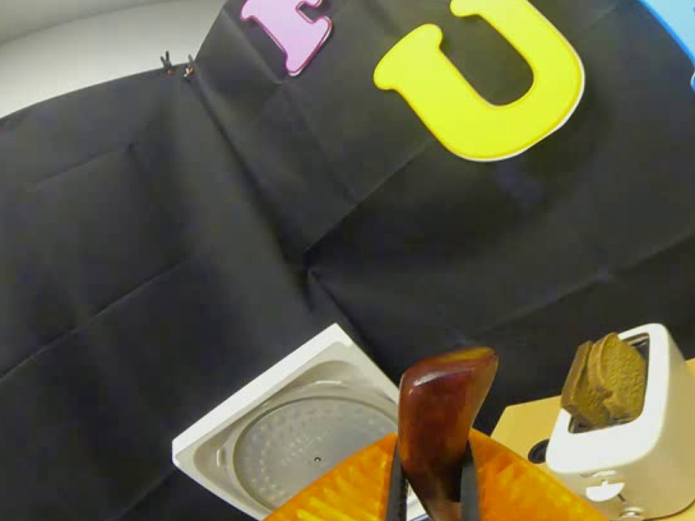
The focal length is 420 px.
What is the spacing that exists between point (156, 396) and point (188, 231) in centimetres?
48.1

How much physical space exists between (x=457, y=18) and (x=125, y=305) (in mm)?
976

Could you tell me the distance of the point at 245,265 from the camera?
1.008 meters

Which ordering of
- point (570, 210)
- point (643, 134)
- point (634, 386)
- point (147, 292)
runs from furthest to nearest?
point (147, 292)
point (570, 210)
point (643, 134)
point (634, 386)

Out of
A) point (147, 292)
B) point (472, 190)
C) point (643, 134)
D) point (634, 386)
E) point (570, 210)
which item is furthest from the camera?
point (147, 292)

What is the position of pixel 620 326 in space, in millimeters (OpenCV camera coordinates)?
(461, 133, 585)

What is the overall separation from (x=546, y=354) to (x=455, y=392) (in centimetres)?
73.2

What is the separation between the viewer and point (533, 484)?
87mm

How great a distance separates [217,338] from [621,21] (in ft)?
3.612

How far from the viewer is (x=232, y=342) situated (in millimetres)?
1000

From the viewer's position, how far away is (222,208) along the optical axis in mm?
998

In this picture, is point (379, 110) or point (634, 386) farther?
point (379, 110)

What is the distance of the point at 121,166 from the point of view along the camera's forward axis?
3.278 feet

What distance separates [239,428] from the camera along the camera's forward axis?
1.116 feet

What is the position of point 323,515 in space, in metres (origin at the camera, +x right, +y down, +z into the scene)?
(-0.010, 0.071, 0.084)

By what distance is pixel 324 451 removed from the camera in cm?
36.5

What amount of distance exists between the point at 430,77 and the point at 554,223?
1.134ft

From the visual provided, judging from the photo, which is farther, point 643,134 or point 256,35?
point 256,35

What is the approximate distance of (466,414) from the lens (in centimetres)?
9.6

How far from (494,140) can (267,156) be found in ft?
1.842

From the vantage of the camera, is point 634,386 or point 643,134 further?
point 643,134

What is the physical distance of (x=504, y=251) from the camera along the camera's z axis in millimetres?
679

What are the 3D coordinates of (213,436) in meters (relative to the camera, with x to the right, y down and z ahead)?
(-0.129, 0.177, 0.329)
